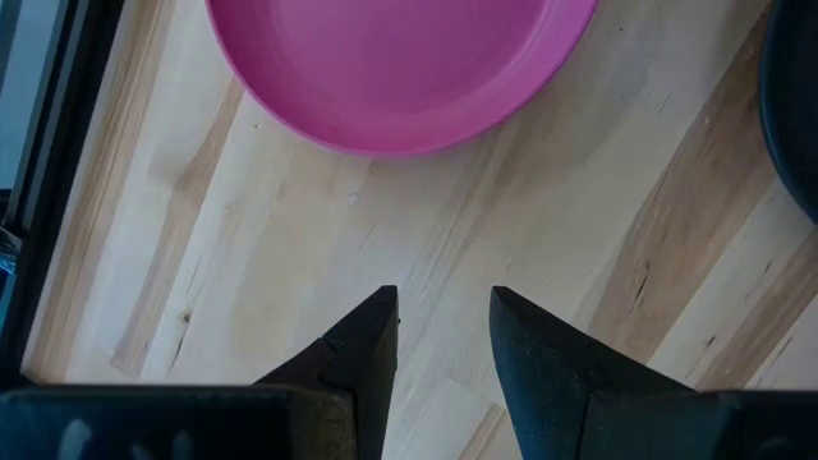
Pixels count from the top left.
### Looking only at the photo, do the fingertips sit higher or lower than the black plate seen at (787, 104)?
Lower

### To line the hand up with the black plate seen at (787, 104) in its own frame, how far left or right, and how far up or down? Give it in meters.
0.148m to the right and 0.048m up

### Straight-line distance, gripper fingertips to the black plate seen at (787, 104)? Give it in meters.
0.177m

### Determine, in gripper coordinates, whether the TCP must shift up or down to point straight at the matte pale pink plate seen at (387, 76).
Up

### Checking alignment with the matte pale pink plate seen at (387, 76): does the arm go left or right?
Left

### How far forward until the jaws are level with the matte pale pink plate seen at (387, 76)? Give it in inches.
5.4in

